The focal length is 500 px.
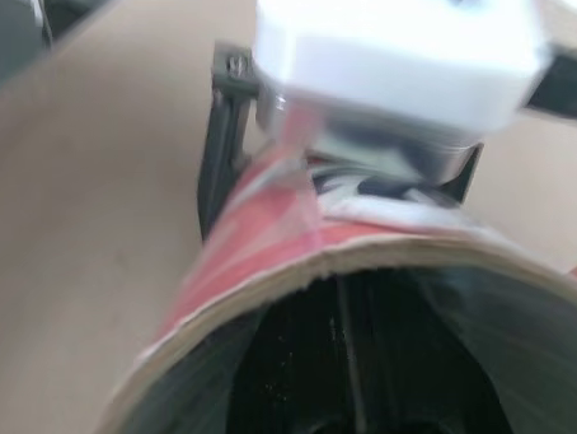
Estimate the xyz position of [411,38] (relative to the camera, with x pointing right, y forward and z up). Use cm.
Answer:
(2.0, 8.1, 2.9)

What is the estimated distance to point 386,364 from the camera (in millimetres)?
61

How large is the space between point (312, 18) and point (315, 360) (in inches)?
2.10

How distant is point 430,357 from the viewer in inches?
2.45

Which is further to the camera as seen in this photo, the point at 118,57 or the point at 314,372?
the point at 118,57

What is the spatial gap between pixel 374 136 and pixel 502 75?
27 millimetres

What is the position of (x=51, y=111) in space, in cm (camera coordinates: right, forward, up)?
(-10.8, 23.0, 4.8)

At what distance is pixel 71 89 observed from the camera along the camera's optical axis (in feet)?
0.791

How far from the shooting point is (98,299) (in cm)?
18.2

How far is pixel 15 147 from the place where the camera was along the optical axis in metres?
0.213

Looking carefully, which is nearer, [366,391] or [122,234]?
[366,391]

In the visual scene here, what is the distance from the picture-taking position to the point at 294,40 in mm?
83

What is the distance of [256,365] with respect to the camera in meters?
0.063

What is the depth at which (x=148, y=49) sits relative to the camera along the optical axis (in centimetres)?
27.4

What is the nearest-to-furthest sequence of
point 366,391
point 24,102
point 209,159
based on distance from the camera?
point 366,391 → point 209,159 → point 24,102

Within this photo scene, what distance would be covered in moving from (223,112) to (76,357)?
9.5 cm

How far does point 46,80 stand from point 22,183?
0.212 feet

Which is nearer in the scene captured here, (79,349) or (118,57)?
(79,349)

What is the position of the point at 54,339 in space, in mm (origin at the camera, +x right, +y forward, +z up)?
(-79, 170, -41)

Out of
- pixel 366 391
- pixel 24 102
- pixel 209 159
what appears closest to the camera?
pixel 366 391

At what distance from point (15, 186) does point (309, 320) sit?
0.177 metres

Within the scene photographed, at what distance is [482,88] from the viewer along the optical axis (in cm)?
8.3
